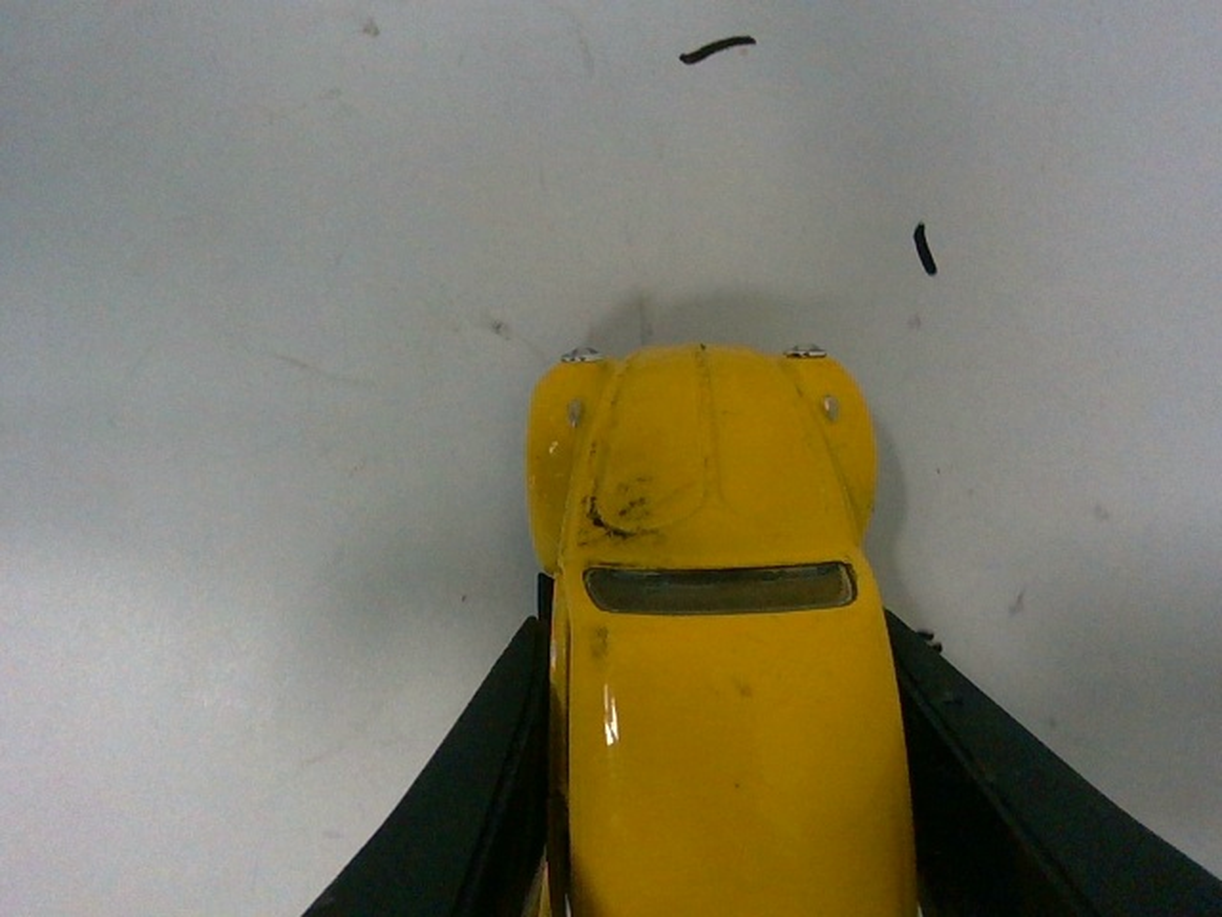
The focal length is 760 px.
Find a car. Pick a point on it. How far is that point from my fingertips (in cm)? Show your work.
Where the fingertips would meet: at (671, 638), depth ≈ 10.0 cm
Car: at (728, 763), depth ≈ 7.5 cm
Forward = object depth - fingertip depth = 7.5 - 10.0 = -2.5 cm
Right of the fingertips ≈ 0.4 cm
Down from the fingertips ≈ 0.7 cm
Distance = √(forward² + right² + down²) = √((-2.5)² + 0.4² + 0.7²) = 2.6 cm
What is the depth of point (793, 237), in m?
0.13
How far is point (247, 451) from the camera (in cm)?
11.7
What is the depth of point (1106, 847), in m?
0.06
